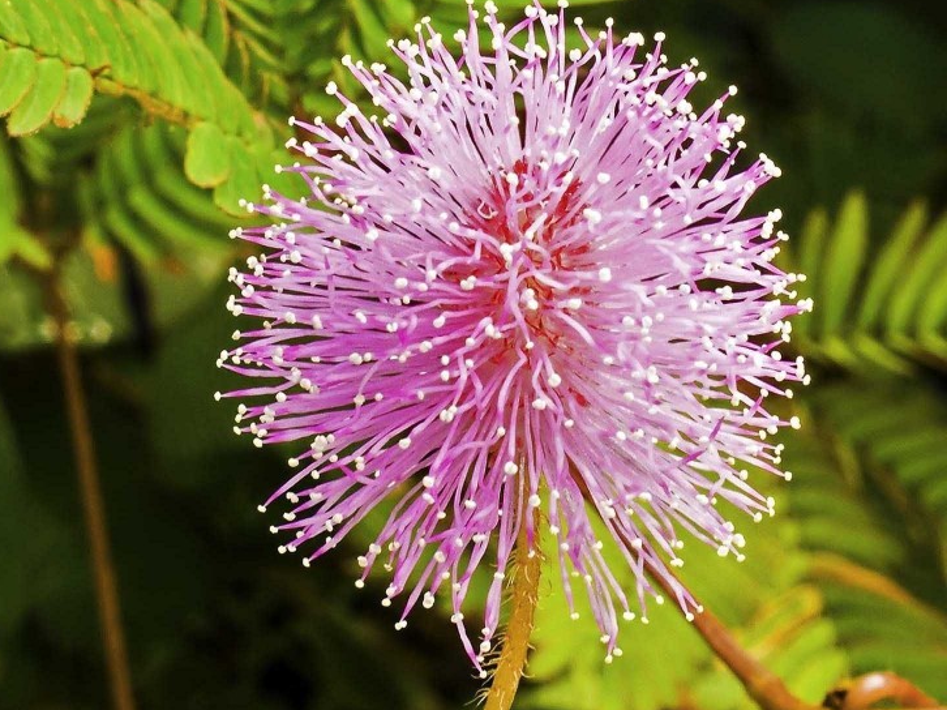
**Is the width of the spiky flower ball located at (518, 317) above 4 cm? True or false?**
False.

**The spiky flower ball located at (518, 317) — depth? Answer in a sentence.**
From the viewpoint of this photo, the spiky flower ball located at (518, 317) is 6.0 cm away.

